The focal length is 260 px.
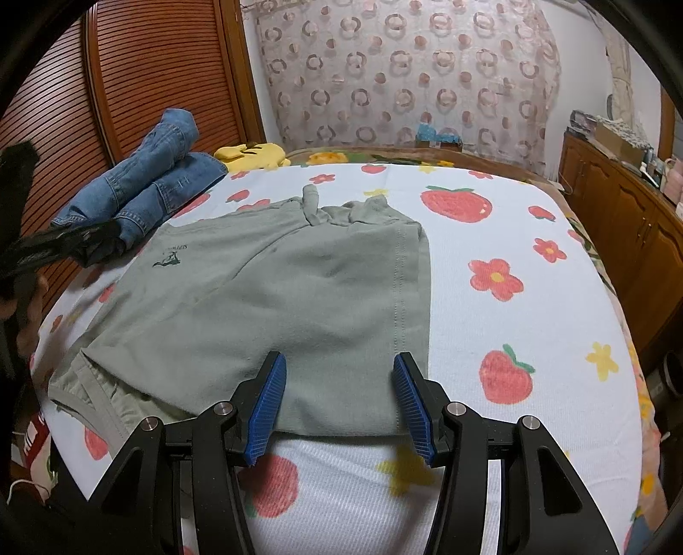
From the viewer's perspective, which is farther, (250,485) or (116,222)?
(116,222)

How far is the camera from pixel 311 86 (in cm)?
156.6

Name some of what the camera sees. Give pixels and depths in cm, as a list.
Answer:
- strawberry-print bed (512,239): 20.4 cm
- green pants (290,295): 15.6 cm

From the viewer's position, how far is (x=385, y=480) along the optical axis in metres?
0.088

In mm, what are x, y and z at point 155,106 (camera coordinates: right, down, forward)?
(-661, -670, 605)

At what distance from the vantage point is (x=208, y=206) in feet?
1.102

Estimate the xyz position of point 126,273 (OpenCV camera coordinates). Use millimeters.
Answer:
(-245, -22, 236)

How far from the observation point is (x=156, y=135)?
29.2 cm

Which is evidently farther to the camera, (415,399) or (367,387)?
(367,387)

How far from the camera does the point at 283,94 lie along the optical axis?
1.658m

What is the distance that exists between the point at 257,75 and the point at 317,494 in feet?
7.896

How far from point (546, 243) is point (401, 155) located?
3.719 ft

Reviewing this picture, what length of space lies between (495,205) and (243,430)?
0.999ft

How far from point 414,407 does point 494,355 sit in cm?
7.0

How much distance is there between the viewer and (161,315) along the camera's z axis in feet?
0.573

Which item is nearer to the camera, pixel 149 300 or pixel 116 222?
pixel 149 300

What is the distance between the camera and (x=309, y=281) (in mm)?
165

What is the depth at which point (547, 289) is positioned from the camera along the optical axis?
155 mm
